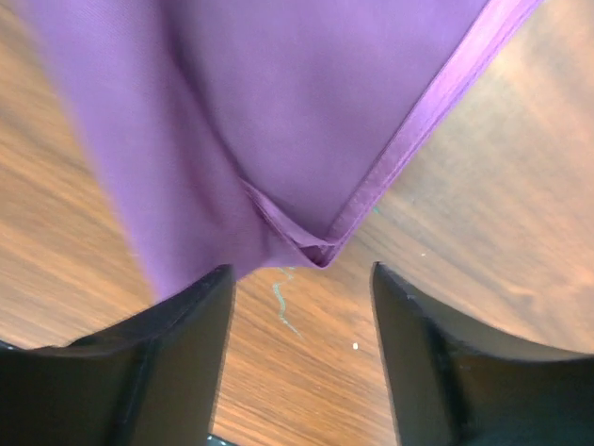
<question>Depth estimate for the wooden table at (486, 231), please.</question>
<answer>17.2 centimetres</answer>
<question>What's the camera depth reading for the point at (340, 372)?</question>
<answer>24.1 centimetres</answer>
<question>please estimate depth for the point at (239, 109)</question>
<answer>14.7 centimetres</answer>
<question>Measure the straight-line distance from the wooden table at (486, 231) to the point at (340, 372).</question>
<answer>13.2 centimetres</answer>
<question>Order the point at (501, 217) and the point at (111, 351) by distance to the camera: which is closest?</question>
<answer>The point at (111, 351)</answer>
<question>If I'm looking through this camera, how far away is the point at (550, 285)?</question>
<answer>18.9 centimetres</answer>
<question>Is it more than 30 centimetres from the camera to the point at (446, 74)? Reply YES or NO.</question>
<answer>NO</answer>
<question>For this image, determine the depth of the point at (556, 172).</question>
<answer>15.3 centimetres</answer>
